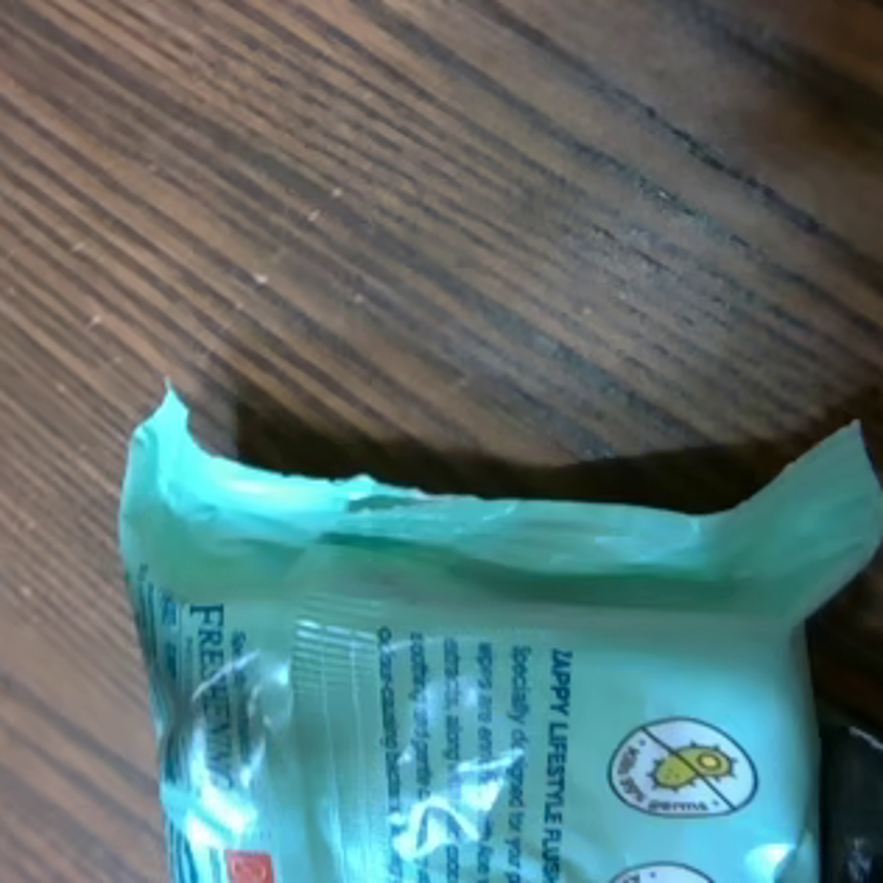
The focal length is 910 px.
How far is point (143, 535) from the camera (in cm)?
10.2
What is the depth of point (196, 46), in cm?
10.5
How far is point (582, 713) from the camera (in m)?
0.085
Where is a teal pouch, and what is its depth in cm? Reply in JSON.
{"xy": [487, 725], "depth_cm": 8.7}
